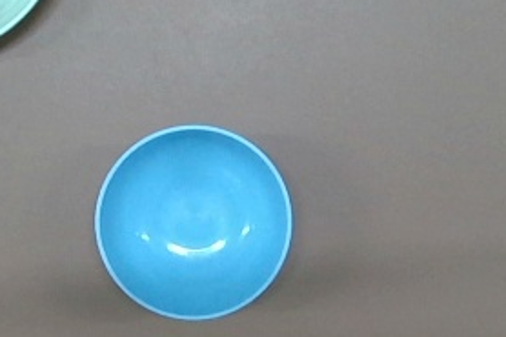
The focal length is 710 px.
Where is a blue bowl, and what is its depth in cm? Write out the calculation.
Position in the image: (192, 215)
Endpoints: (125, 153), (262, 291)
Size in the image = √((262 − 125)² + (291 − 153)²) = 194 px
Actual size ≈ 13.4 cm
Distance = focal length × actual size ÷ size in the image = 710 × 13.4 ÷ 194 = 49.0 cm
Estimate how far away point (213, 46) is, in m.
0.52
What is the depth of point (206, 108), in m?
0.52
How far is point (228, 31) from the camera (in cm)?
51.3
